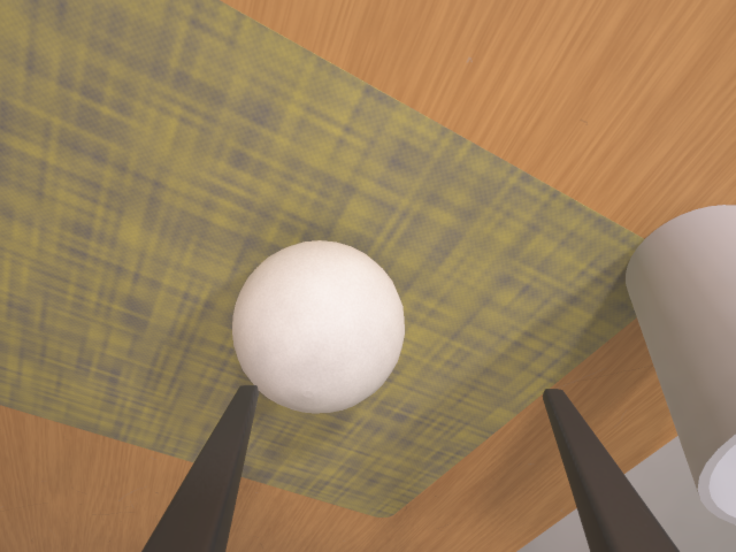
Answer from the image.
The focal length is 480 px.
Ignoring sideways offset, the ball at (317, 327) is ahead of the fingertips along the gripper's axis by 2.4 cm.
Ignoring sideways offset, pixel (330, 32) is ahead of the fingertips along the gripper's axis by 8.1 cm.
Ignoring sideways offset, pixel (585, 79) is ahead of the fingertips along the gripper's axis by 7.8 cm.
Ignoring sideways offset, pixel (22, 48) is ahead of the fingertips along the gripper's axis by 8.4 cm.
The left/right gap between the gripper fingers and pixel (22, 48) measures 12.7 cm to the left.
